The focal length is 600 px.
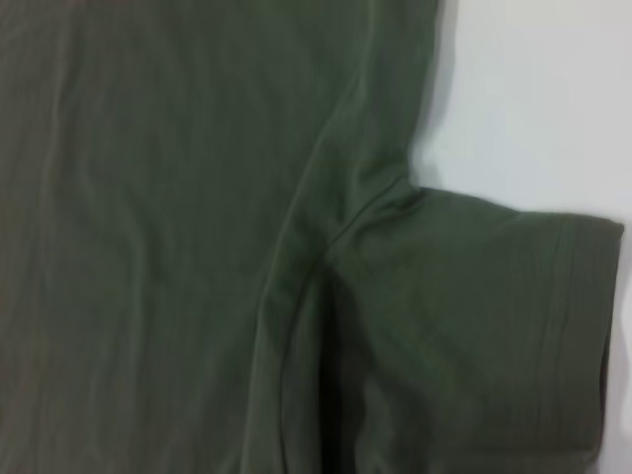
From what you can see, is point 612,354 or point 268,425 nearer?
point 612,354

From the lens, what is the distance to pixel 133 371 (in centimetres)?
29.0

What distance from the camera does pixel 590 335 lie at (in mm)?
207

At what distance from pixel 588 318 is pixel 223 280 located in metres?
0.159

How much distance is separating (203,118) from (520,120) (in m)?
0.170

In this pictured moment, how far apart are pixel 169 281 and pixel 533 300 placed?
174 millimetres

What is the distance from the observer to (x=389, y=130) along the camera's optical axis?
26.2 centimetres

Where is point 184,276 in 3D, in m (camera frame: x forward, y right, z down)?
(0.297, -0.068, 0.019)

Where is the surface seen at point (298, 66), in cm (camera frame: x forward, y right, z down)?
(31.1, -1.2, -8.9)

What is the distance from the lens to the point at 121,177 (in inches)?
13.55

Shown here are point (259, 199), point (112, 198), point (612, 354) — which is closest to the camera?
point (612, 354)

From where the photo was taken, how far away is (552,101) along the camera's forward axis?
0.797 feet

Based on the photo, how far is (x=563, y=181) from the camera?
230mm

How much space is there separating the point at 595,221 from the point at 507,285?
1.51 inches

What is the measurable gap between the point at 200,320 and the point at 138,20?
217 millimetres

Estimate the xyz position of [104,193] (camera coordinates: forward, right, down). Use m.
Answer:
(0.346, -0.125, -0.026)

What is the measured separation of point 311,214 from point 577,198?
0.108 m

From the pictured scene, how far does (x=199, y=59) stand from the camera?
34.8 cm

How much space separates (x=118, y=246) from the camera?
32.6cm

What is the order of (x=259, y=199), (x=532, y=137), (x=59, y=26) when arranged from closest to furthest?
1. (x=532, y=137)
2. (x=259, y=199)
3. (x=59, y=26)

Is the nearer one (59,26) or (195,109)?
(195,109)

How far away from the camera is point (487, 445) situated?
0.695 feet

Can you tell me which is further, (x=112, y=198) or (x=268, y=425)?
(x=112, y=198)
